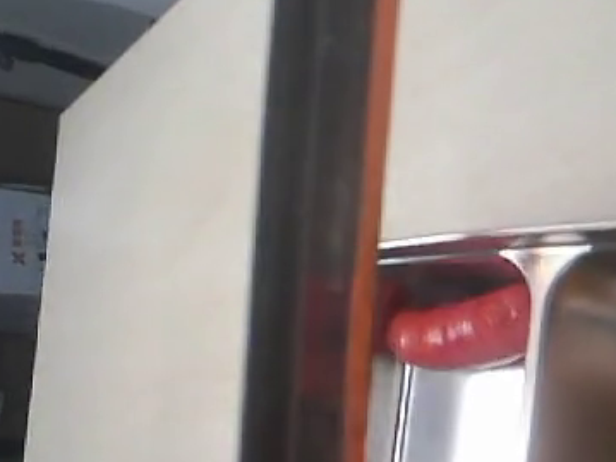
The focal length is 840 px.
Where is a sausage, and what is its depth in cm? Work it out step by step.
Pixel: (457, 327)
Edges: (454, 302), (469, 368)
Apparent size = √((469 − 454)² + (368 − 302)²) = 68 px
Actual size ≈ 2.8 cm
Distance from the camera = focal length × actual size ÷ apparent size = 840 × 2.8 ÷ 68 = 34.6 cm
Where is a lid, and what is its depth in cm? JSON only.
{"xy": [308, 201], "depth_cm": 7.5}
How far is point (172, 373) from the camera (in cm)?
65.2
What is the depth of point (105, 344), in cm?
79.1
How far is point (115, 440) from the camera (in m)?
0.732
